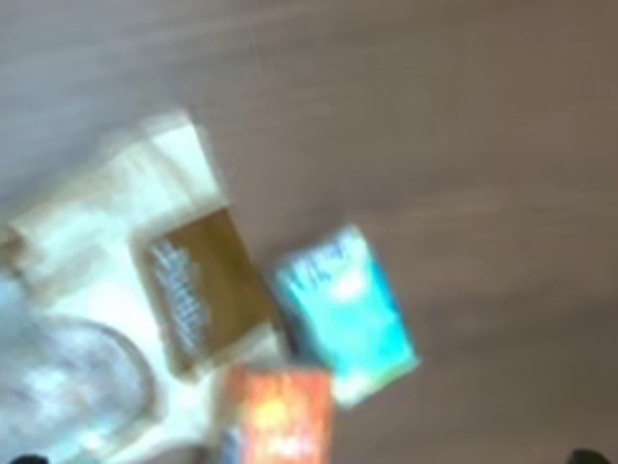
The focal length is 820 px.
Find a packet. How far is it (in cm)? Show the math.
Location: (331, 286)
Edges: (308, 247), (381, 387)
Apparent size = √((381 − 308)² + (387 − 247)²) = 158 px
Actual size ≈ 7.9 cm
Distance from the camera = focal length × actual size ÷ apparent size = 820 × 7.9 ÷ 158 = 41.0 cm
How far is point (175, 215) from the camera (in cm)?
36.8
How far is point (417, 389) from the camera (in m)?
0.447
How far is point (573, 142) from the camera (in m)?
0.485
